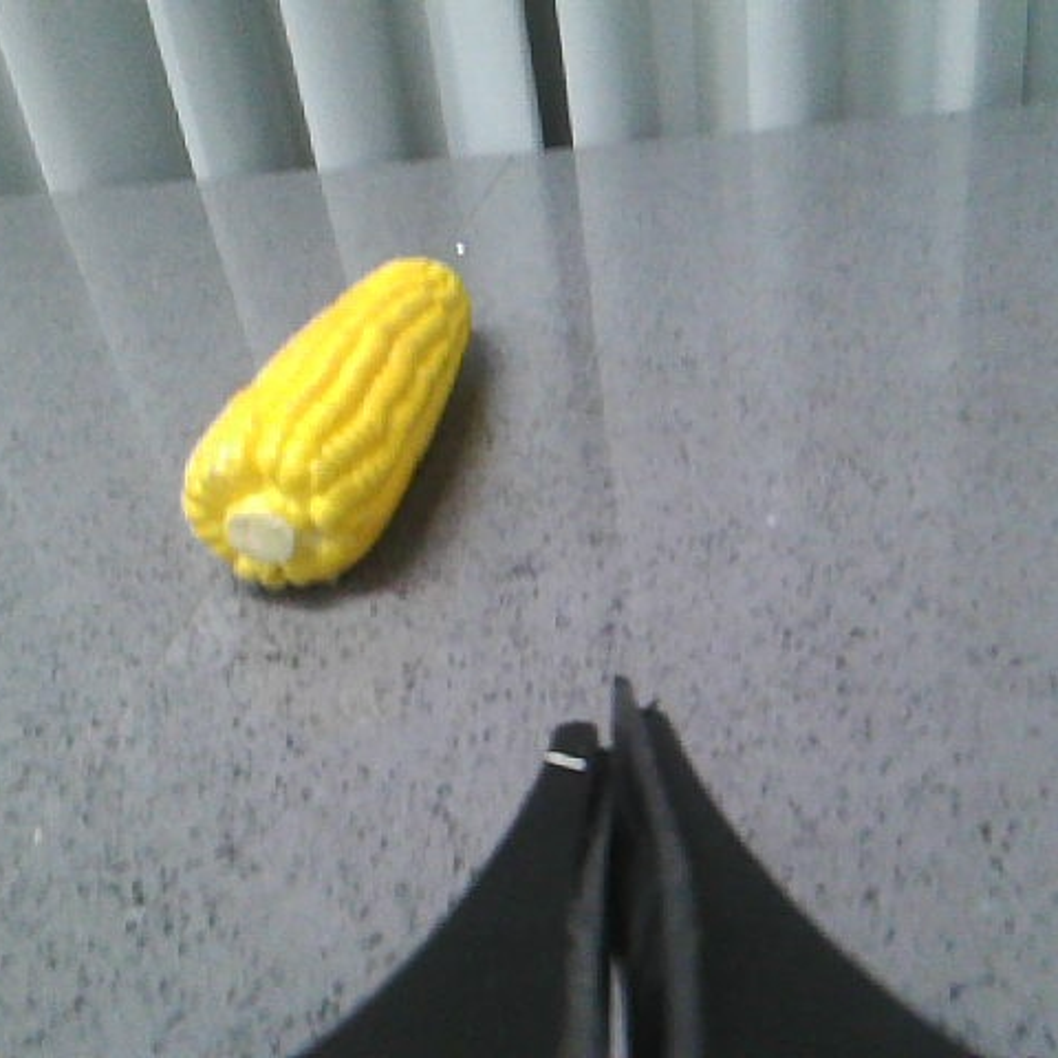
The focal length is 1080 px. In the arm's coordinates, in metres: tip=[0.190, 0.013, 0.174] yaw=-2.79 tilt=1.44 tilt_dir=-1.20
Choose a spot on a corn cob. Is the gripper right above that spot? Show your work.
Corn cob: at (298, 474)
Going straight down, the gripper lands: below the image
Offset right in the image: about -0.079 m
Offset up in the image: about 0.144 m
Image right, in the arm's axes = (cos(yaw), sin(yaw)) = (cos(-2.79), sin(-2.79)) = (-0.939, -0.344)
Image up, in the arm's axes = (-sin(yaw), cos(yaw)) = (0.344, -0.939)
Move = offset right * image right + offset up * image up = -0.079 * (-0.939, -0.344) + 0.144 * (0.344, -0.939) = (0.124, -0.108) m
Target = tip + move = (0.190, 0.013) + (0.124, -0.108) = (0.314, -0.095) m
Length of the move = sqrt(0.124^2 + (-0.108)^2) = 0.164 m
Lined up (within 0.02 m)? 0.164 >= 0.02, so no
